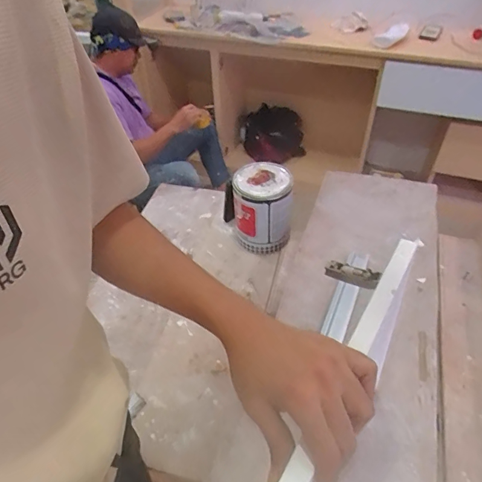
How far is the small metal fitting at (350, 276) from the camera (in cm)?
48.5
